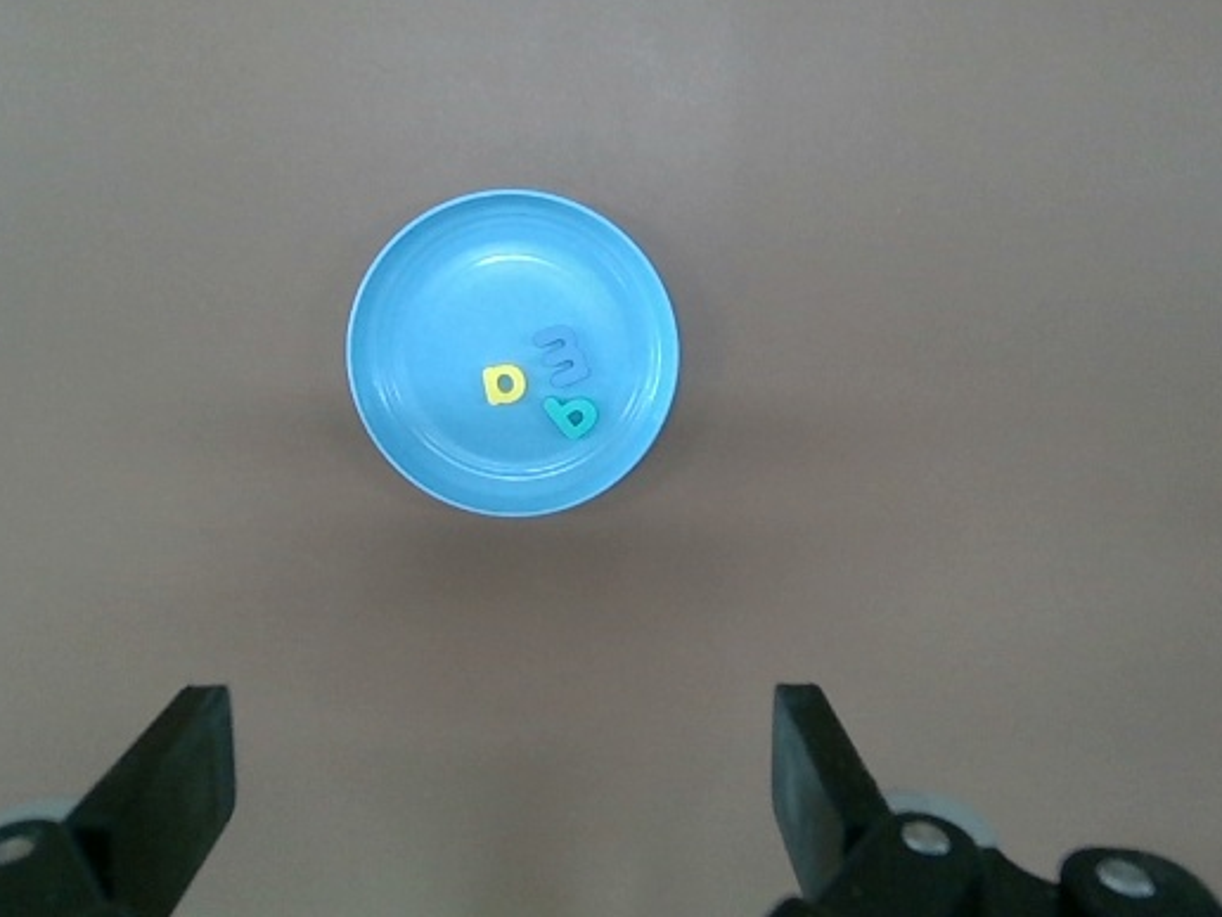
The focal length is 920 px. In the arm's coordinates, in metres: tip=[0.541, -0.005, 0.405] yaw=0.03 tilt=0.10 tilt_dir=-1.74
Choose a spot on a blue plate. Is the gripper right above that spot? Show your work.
Blue plate: at (512, 335)
Where the gripper would land: (559, 340)
Gap right in the picture: about -0.029 m
Gap up in the picture: about 0.004 m
Picture right, in the arm's axes = (cos(yaw), sin(yaw)) = (cos(0.03), sin(0.03)) = (1.000, 0.030)
Picture up, in the arm's axes = (-sin(yaw), cos(yaw)) = (-0.030, 1.000)
Move = gap right * picture right + gap up * picture up = -0.029 * (1.000, 0.030) + 0.004 * (-0.030, 1.000) = (-0.029, 0.003) m
New position = tip + move = (0.541, -0.005) + (-0.029, 0.003) = (0.512, -0.002) m
Length of the move = sqrt((-0.029)^2 + 0.003^2) = 0.029 m
Lined up (within 0.02 m)? 0.029 >= 0.02, so no
